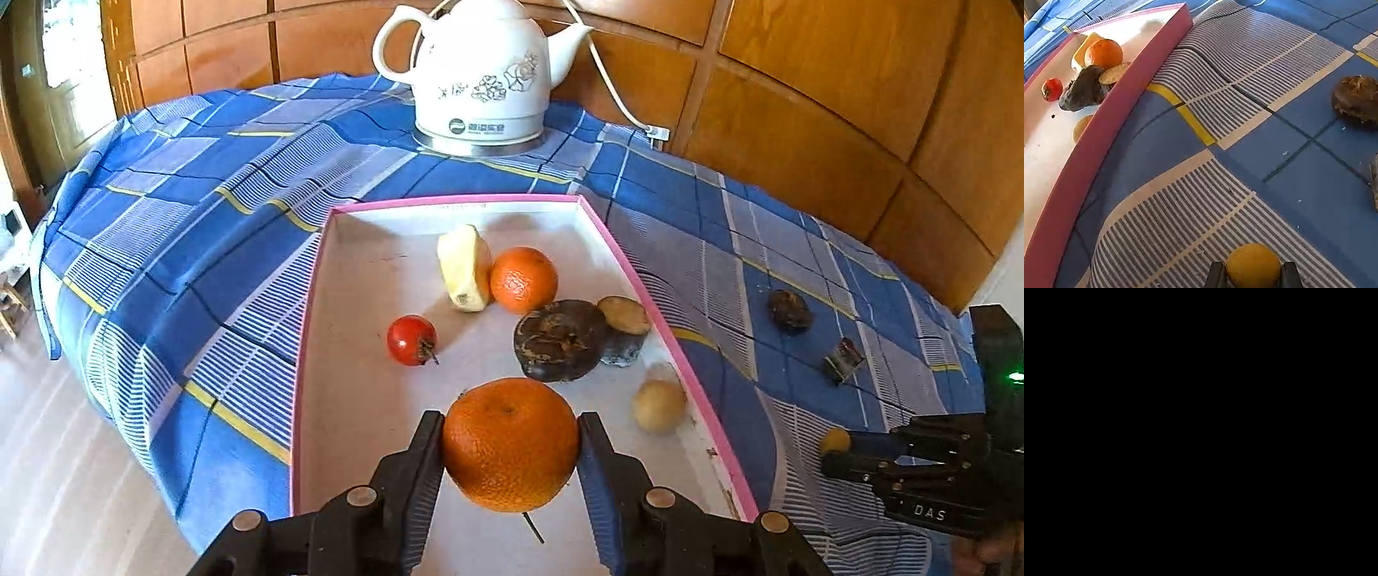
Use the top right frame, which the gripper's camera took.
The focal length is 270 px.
- ok so the dark round fruit at column 1363, row 103 and the small yellow fruit at column 1253, row 268, which one is further away from the camera in this shot
- The dark round fruit
- The spot at column 1047, row 154 and the spot at column 1229, row 204: which of them is farther from the lens?
- The spot at column 1047, row 154
- dist the spot at column 1229, row 204 to the small yellow fruit at column 1253, row 268?
- 4.6 cm
